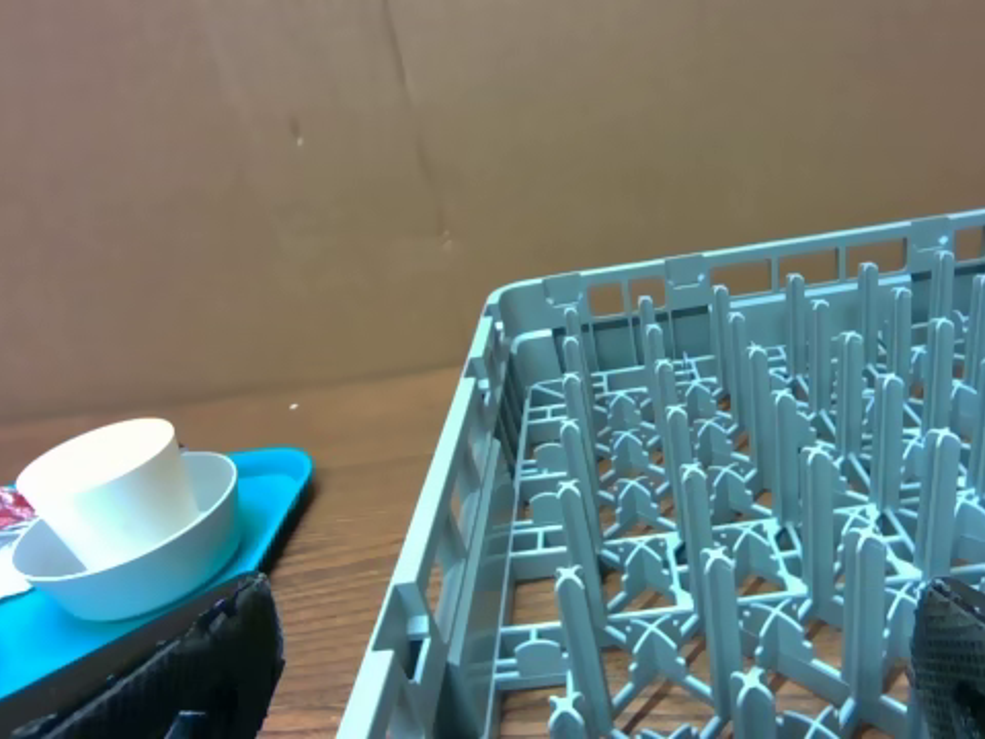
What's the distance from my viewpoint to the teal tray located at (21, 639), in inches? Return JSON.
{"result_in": 14.9}
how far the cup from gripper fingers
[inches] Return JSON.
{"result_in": 14.4}
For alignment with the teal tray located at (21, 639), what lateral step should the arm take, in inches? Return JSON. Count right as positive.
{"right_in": -13.0}
